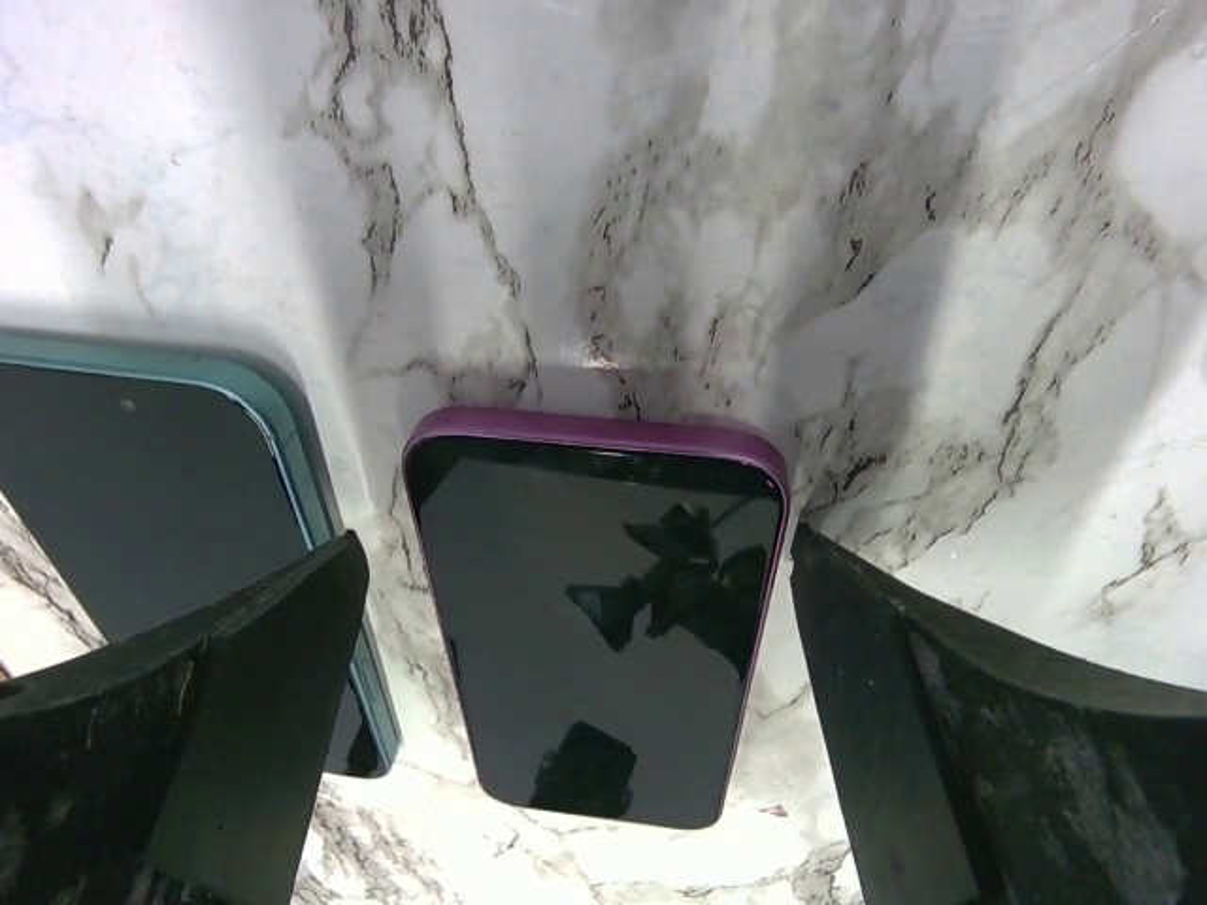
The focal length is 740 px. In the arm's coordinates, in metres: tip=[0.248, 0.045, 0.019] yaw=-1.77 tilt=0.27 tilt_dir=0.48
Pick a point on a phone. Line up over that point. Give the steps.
Phone: pixel (600, 555)
Where the gripper would land: (578, 554)
Error right in the image ≈ 0.005 m
Error up in the image ≈ 0.002 m
Image right, in the arm's axes = (cos(yaw), sin(yaw)) = (cos(-1.77), sin(-1.77)) = (-0.198, -0.980)
Image up, in the arm's axes = (-sin(yaw), cos(yaw)) = (0.980, -0.198)
Move = error right · image right + error up · image up = 0.005 · (-0.198, -0.980) + 0.002 · (0.980, -0.198) = (0.001, -0.005) m
Target = tip + move = (0.248, 0.045) + (0.001, -0.005) = (0.249, 0.040) m
Distance to move = √(0.001² + (-0.005)²) = 0.005 m
Already lined up (within 0.02 m)? 0.005 < 0.02, so yes
